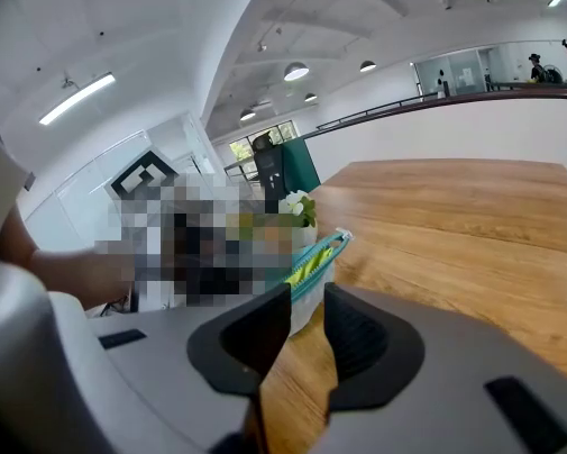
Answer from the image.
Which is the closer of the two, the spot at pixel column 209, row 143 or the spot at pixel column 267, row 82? the spot at pixel column 209, row 143
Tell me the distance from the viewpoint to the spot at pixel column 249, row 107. about 444 centimeters
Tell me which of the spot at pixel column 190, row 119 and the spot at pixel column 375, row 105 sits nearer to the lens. the spot at pixel column 190, row 119
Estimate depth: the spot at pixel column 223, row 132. about 457 centimeters
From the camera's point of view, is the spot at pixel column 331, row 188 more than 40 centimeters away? yes
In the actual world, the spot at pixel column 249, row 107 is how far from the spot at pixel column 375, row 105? about 404 centimeters
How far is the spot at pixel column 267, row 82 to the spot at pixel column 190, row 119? about 307 centimeters
